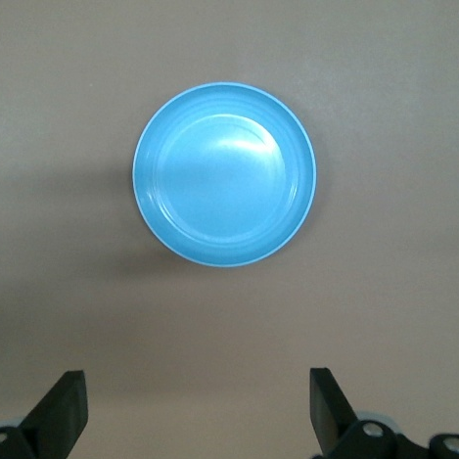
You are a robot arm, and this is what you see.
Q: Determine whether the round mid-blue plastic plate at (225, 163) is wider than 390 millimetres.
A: Nope
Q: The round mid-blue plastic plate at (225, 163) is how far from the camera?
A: Approx. 42.2 centimetres
